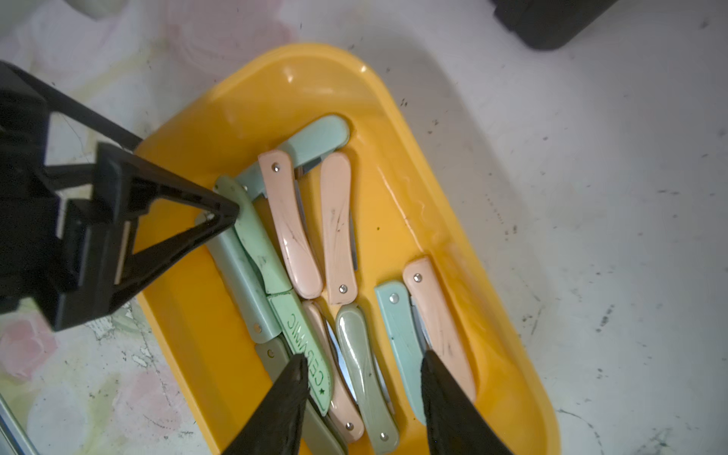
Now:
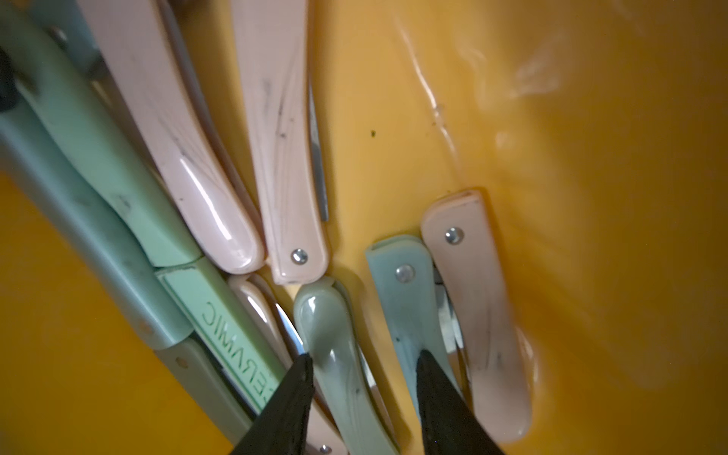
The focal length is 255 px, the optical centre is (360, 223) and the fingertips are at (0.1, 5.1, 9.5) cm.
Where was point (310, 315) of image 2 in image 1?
[346, 322]
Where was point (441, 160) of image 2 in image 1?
[410, 241]
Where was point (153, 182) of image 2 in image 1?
[276, 251]
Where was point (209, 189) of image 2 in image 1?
[302, 254]
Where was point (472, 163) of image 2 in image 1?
[424, 242]
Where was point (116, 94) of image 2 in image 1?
[267, 211]
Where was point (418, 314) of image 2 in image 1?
[402, 322]
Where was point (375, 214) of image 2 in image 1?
[379, 268]
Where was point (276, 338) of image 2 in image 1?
[324, 338]
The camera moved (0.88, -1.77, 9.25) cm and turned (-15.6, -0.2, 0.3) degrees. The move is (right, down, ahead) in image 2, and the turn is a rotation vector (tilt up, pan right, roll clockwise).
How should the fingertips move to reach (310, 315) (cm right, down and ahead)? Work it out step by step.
Match in image 1: (346, 322)
Lens distortion: small, but non-square pixels can throw off triangulation
Depth: about 9.6 cm
Right of the camera: about -1.9 cm
Down from the camera: about 3.2 cm
From the fingertips = (right, down, depth) - fingertips = (-1.9, 3.2, 9.6) - (0.1, 5.1, 9.5) = (-2.0, -1.9, 0.1) cm
Is that point where the fingertips would close? maybe
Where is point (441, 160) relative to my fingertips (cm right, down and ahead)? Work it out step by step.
Match in image 1: (410, 241)
Lens distortion: small
With the camera's turn undone = (410, 241) rotated by (15.6, 0.2, -0.3) degrees = (412, 171)
Disparity in x = 412 - 441 = -29 px
Pixels from centre = 412 - 360 = 52 px
Depth = (focal length * move right - pixels from centre * move ahead) / disparity = (255 * 0.88 - 52 * 9.25) / (-29) = (224.4 - 481) / (-29) = -256.6 / (-29) = 8.8 cm
Right of the camera: about 2.8 cm
Down from the camera: about -2.0 cm
From the fingertips = (right, down, depth) - fingertips = (2.8, -2.0, 8.8) - (0.1, 5.1, 9.5) = (2.7, -7.1, -0.7) cm
Is that point where the fingertips would close? no
